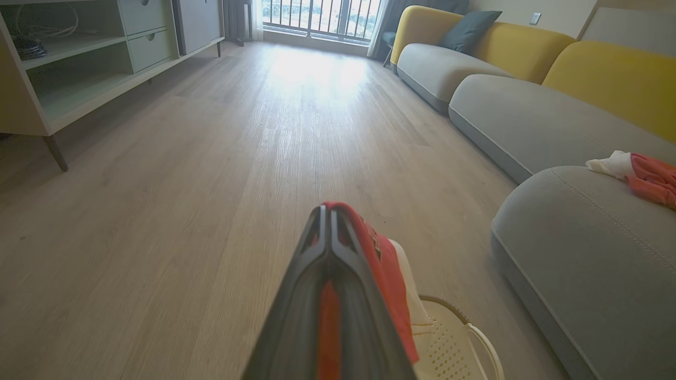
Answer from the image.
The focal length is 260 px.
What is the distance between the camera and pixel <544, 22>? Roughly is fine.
201cm
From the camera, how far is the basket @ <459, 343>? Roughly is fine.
45cm
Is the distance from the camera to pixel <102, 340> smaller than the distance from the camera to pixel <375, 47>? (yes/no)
yes
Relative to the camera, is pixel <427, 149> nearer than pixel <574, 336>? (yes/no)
no
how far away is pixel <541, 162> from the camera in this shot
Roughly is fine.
102cm
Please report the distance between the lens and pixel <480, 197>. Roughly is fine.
107cm
